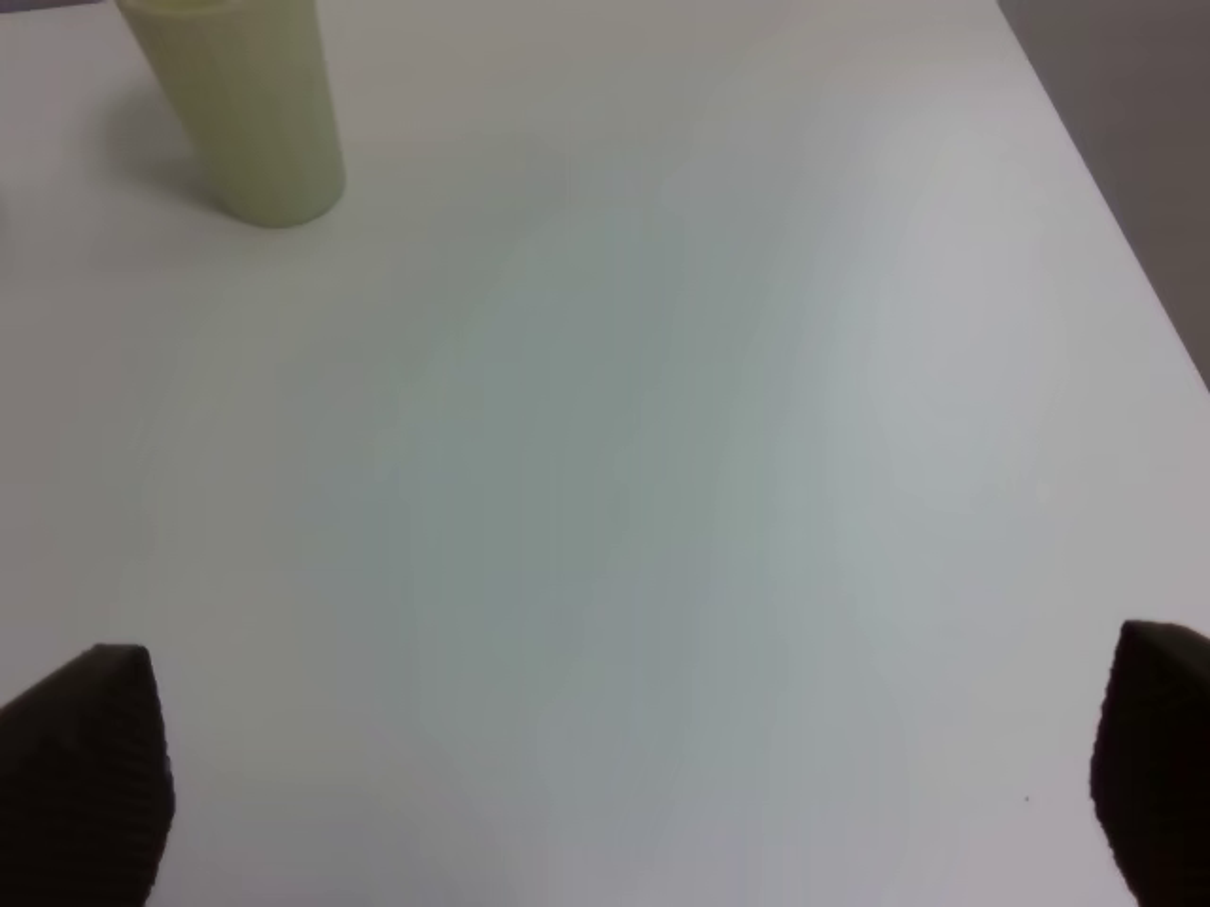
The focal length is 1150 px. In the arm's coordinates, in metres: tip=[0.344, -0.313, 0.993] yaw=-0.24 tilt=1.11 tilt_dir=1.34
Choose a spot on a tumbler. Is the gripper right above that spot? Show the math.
Tumbler: at (237, 104)
Going straight down, the gripper lands: below the image
Offset right in the image ≈ -0.134 m
Offset up in the image ≈ 0.333 m
Image right, in the arm's axes = (cos(yaw), sin(yaw)) = (cos(-0.24), sin(-0.24)) = (0.971, -0.238)
Image up, in the arm's axes = (-sin(yaw), cos(yaw)) = (0.238, 0.971)
Move = offset right · image right + offset up · image up = -0.134 · (0.971, -0.238) + 0.333 · (0.238, 0.971) = (-0.051, 0.355) m
New position = tip + move = (0.344, -0.313) + (-0.051, 0.355) = (0.293, 0.042) m
Length of the move = √((-0.051)² + 0.355²) = 0.359 m
Lined up (within 0.02 m)? 0.359 ≥ 0.02, so no
